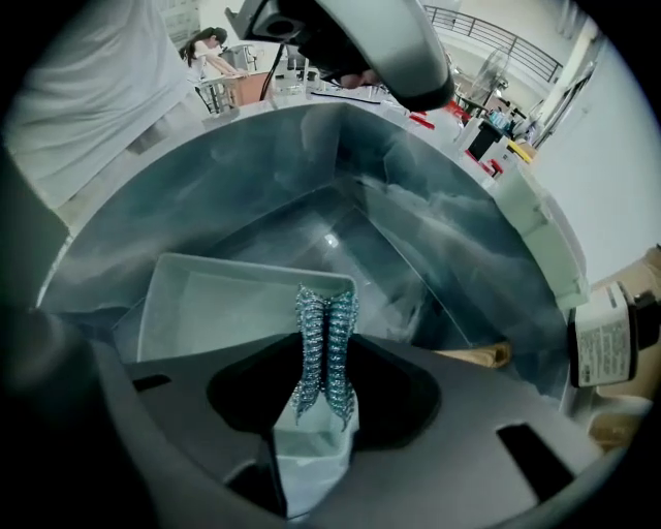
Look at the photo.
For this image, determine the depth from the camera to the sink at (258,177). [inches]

5.6

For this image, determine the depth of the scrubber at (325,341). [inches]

4.0

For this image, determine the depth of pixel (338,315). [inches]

4.2

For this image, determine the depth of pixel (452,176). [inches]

3.7

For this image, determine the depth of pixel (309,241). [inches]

7.4

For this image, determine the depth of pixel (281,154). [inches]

5.5

